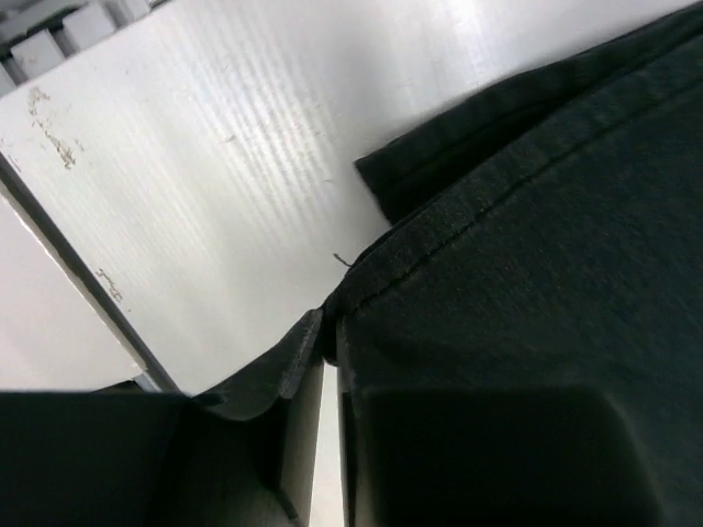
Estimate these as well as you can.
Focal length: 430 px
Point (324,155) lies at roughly 18 centimetres from the camera.
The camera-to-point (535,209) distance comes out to 17 centimetres.
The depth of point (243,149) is 18 centimetres.
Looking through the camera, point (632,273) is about 18 centimetres away.
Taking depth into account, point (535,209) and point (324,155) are 9 centimetres apart.
